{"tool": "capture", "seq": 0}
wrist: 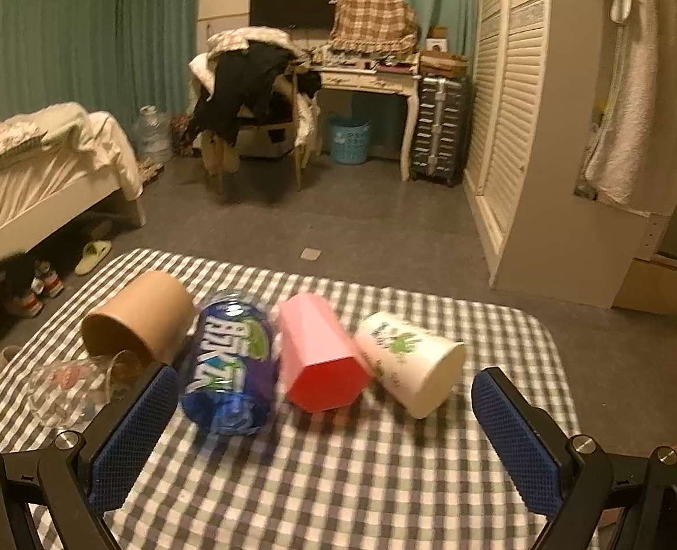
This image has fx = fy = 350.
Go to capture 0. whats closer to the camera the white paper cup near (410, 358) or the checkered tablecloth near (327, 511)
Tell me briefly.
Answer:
The checkered tablecloth, I think.
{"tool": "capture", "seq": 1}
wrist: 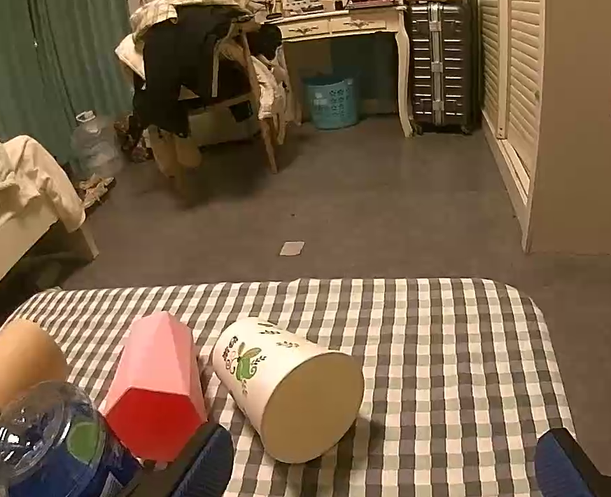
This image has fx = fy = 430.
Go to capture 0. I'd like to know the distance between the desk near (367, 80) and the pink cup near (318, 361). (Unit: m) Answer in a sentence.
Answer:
I'd say 2.12 m.
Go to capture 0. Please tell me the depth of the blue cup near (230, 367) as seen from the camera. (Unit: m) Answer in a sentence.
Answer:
It's about 0.23 m away.
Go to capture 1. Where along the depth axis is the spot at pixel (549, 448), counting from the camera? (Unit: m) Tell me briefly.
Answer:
About 0.09 m.
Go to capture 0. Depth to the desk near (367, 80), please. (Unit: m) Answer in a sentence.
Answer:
It's roughly 1.94 m from the lens.
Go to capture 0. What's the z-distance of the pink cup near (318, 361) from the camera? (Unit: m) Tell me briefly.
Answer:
Close to 0.24 m.
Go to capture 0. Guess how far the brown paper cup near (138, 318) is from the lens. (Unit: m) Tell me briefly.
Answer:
Roughly 0.24 m from the viewpoint.
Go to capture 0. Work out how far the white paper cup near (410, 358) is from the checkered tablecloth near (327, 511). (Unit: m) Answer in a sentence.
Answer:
It comes to 0.13 m.
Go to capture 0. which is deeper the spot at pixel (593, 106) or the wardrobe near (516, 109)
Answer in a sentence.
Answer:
That would be the wardrobe near (516, 109).
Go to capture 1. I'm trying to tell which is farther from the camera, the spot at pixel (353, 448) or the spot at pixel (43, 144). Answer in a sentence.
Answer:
It would be the spot at pixel (43, 144).
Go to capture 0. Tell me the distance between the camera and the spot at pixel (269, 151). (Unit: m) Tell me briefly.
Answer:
2.29 m, roughly.
